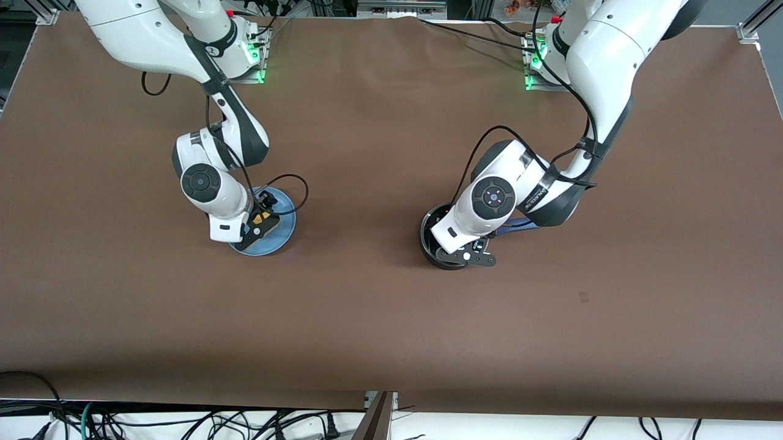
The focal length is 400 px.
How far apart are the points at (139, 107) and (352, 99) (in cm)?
65.4
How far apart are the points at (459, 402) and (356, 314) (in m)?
0.327
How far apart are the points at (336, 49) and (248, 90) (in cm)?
30.8
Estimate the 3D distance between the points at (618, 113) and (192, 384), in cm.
107.0
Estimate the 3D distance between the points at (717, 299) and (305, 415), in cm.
109.3
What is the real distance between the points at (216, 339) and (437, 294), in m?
0.572
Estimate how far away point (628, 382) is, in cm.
97.7
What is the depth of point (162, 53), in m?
0.658
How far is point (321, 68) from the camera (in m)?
1.272
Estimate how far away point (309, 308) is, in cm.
103.1
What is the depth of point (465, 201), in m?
0.655
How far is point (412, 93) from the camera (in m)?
1.226
